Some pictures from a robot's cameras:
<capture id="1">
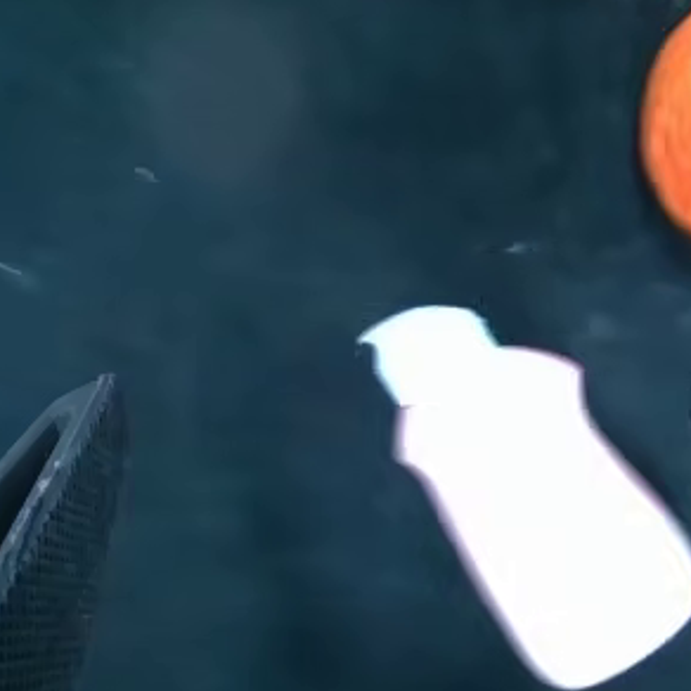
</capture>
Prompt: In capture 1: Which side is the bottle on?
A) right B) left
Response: A

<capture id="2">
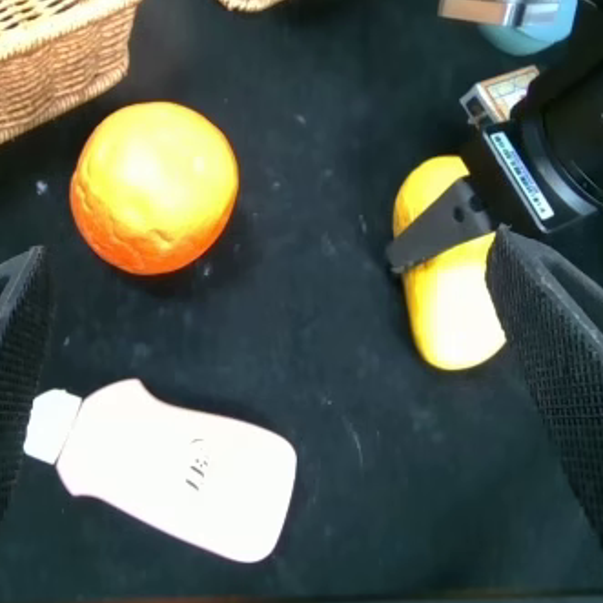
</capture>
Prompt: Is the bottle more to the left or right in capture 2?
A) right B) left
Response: B

